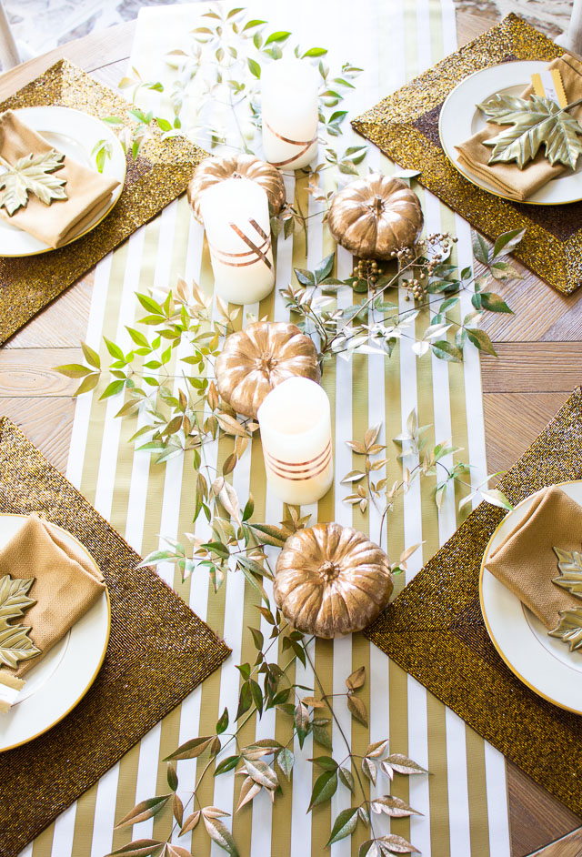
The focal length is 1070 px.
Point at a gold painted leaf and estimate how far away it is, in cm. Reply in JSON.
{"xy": [144, 811], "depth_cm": 105.4}
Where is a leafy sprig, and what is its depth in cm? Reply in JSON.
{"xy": [417, 285], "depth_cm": 129.7}
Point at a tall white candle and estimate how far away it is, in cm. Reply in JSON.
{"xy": [297, 441], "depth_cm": 107.4}
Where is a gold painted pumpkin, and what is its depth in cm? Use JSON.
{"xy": [331, 580], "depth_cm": 107.9}
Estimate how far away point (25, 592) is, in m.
1.114
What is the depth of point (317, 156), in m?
1.435
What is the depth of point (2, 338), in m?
1.309
